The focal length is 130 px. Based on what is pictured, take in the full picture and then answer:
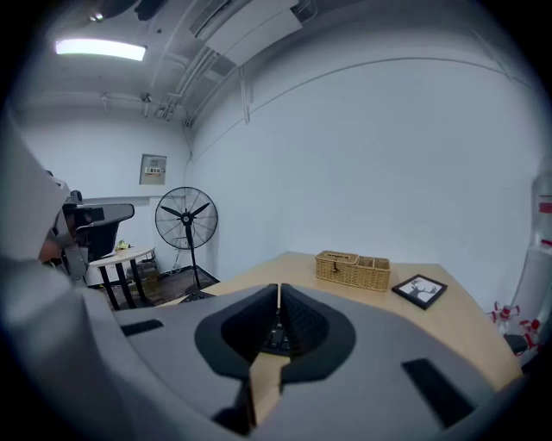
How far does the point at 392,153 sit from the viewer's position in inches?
20.99

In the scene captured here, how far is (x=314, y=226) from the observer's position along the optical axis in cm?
85.0

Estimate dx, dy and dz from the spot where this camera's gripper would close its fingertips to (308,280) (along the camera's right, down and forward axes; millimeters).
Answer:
(136, 203, 419)

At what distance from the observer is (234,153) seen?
4.287 feet

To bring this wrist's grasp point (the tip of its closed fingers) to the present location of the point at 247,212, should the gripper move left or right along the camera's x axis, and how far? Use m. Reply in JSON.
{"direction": "left", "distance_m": 0.286}

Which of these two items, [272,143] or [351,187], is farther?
[272,143]

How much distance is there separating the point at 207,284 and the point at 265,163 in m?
1.847

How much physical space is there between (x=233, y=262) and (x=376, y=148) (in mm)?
1680

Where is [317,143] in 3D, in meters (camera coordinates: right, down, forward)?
(0.265, -0.523, 0.780)

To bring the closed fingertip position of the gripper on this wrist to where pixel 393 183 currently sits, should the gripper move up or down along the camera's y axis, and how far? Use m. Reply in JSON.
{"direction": "up", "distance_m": 0.258}

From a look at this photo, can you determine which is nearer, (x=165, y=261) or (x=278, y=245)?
(x=278, y=245)

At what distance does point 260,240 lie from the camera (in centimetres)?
115.9

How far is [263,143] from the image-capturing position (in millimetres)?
1051

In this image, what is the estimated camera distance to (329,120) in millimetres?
708

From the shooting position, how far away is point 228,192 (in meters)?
1.396

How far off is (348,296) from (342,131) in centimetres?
89.3

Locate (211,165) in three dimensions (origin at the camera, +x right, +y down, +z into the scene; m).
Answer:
(-0.929, -0.771, 1.619)

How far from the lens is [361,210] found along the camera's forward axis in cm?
67.0

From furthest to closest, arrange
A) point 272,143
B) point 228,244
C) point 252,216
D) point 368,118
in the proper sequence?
point 228,244, point 252,216, point 272,143, point 368,118

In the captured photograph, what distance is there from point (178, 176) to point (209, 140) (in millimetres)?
988

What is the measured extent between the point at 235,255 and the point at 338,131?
1508 mm

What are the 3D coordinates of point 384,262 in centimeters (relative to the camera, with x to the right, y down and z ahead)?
(43.3, 17.0, 43.4)

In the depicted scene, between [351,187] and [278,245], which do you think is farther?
[278,245]

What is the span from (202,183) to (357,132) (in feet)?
6.774

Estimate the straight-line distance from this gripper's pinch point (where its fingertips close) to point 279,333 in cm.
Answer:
25.1

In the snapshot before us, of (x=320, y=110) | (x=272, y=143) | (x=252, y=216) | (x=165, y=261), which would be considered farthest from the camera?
(x=165, y=261)

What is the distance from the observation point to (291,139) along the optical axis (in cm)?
88.7
